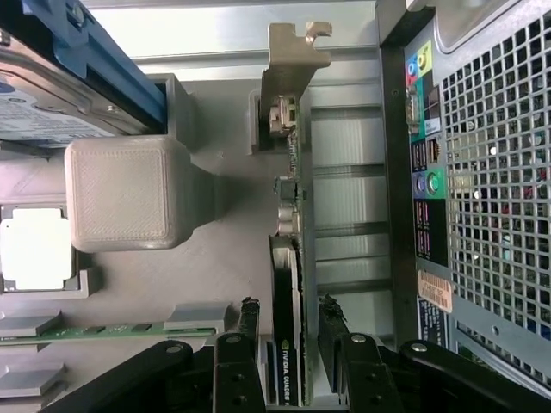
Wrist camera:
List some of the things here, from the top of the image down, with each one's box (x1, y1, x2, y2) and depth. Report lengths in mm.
1. hard drive: [0, 0, 165, 148], 104 mm
2. blue plastic drive caddy: [16, 0, 166, 126], 97 mm
3. white plastic block: [65, 137, 195, 253], 82 mm
4. green RAM stick: [0, 322, 215, 347], 206 mm

